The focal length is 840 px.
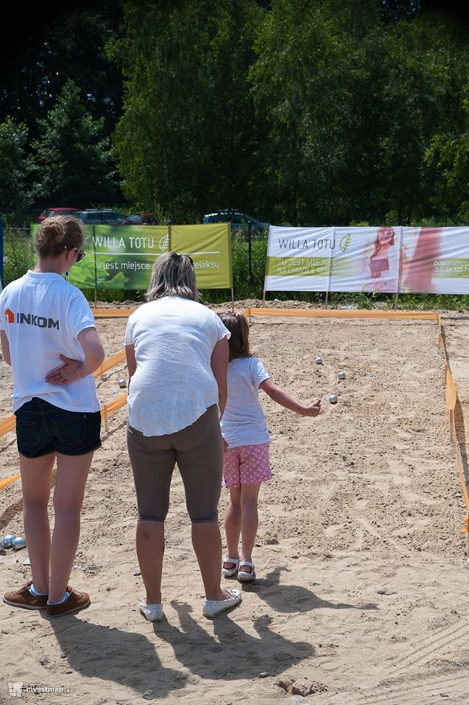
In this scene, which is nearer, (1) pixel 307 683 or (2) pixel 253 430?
(1) pixel 307 683

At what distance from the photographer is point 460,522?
5691 mm

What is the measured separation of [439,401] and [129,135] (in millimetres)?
24227

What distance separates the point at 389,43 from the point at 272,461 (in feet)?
77.2

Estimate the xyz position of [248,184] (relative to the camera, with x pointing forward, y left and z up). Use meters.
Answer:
(30.88, -0.51, 6.16)

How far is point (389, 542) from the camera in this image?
543cm

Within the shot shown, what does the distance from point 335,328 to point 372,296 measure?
3.02 m

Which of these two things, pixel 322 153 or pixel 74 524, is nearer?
pixel 74 524

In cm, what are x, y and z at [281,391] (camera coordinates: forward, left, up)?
(462, -26, -21)

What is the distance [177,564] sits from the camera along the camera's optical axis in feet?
16.6

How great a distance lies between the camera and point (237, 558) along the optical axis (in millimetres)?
4840

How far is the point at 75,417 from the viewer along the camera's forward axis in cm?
398

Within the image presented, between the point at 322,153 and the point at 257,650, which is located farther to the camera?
the point at 322,153

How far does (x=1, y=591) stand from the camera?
4660 millimetres

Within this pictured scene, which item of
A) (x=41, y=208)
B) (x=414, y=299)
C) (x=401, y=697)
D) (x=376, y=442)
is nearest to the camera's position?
(x=401, y=697)

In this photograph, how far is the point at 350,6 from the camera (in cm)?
3164

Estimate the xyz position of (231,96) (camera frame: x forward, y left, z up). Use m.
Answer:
(30.81, 0.09, 9.39)

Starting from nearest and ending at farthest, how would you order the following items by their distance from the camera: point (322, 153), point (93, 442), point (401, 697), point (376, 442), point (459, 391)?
1. point (401, 697)
2. point (93, 442)
3. point (376, 442)
4. point (459, 391)
5. point (322, 153)

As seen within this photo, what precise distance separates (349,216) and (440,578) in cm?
2442

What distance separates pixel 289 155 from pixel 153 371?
25.6 m

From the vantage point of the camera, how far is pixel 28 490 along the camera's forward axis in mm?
4129

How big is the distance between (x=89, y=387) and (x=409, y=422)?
4954 millimetres

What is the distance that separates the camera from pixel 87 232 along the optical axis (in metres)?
16.5
